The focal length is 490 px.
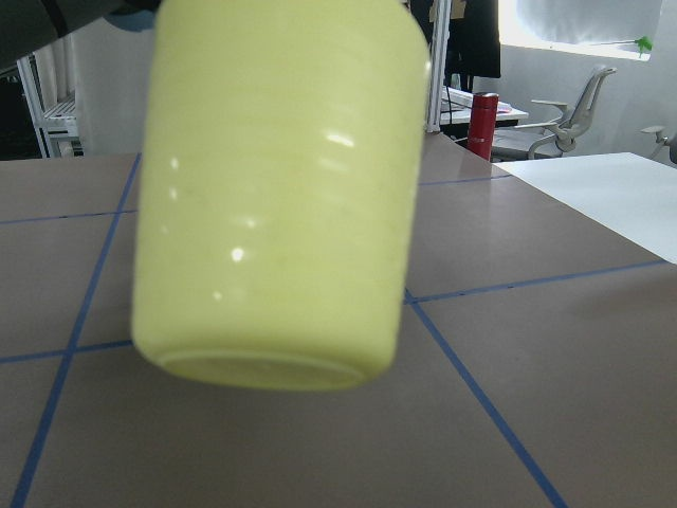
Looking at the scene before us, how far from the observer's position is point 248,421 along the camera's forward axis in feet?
1.450

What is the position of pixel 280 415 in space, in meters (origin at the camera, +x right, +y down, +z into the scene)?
(-0.054, 0.149, 0.448)

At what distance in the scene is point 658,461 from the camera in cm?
40.1

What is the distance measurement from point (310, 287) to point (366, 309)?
0.017 metres

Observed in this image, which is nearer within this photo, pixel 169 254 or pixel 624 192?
pixel 169 254

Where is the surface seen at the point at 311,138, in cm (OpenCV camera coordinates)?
(-0.7, -2.7, 11.7)

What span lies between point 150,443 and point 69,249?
449 millimetres

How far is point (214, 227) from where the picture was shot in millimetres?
113

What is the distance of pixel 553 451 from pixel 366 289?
1.228 ft

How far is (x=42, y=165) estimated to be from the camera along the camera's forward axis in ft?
3.702

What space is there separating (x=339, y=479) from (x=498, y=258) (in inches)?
17.29

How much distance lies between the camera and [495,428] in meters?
0.435

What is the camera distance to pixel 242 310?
10.9cm

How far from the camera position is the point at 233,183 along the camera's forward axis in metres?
0.113

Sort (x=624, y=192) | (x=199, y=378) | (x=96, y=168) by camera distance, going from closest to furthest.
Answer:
(x=199, y=378), (x=96, y=168), (x=624, y=192)

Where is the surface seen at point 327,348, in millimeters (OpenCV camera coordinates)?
(-3, 23, 115)

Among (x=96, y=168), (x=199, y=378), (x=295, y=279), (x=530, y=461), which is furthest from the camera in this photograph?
(x=96, y=168)

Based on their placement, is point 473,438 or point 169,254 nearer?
point 169,254

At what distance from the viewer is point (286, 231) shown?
0.112 metres

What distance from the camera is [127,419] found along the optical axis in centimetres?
44.5

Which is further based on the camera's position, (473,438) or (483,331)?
(483,331)

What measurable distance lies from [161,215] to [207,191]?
0.051ft

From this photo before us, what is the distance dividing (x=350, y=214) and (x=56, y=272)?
695mm
